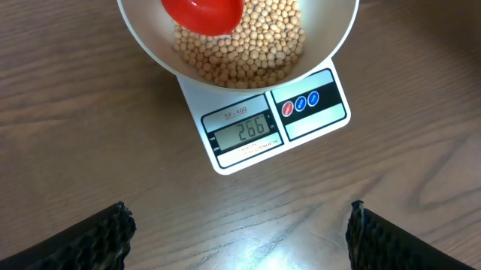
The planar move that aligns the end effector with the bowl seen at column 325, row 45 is 74 millimetres to the right and 49 millimetres up.
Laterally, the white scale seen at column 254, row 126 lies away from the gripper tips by 13 millimetres to the right.
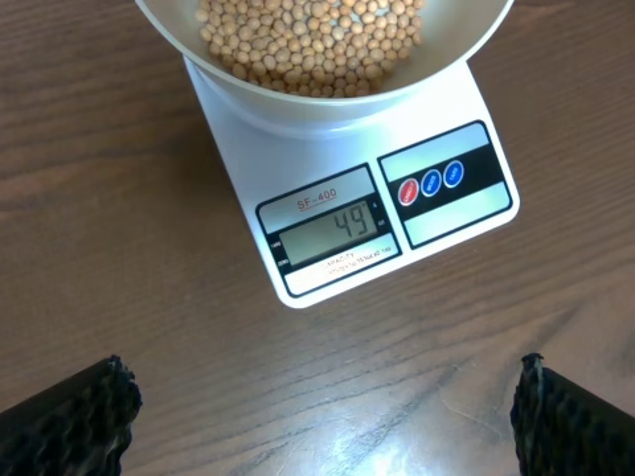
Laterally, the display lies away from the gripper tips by 10 millimetres to the right.
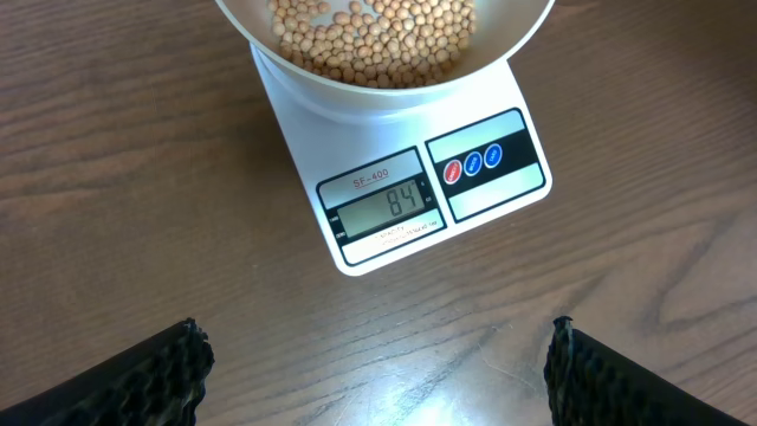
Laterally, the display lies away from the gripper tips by 10 millimetres to the right.
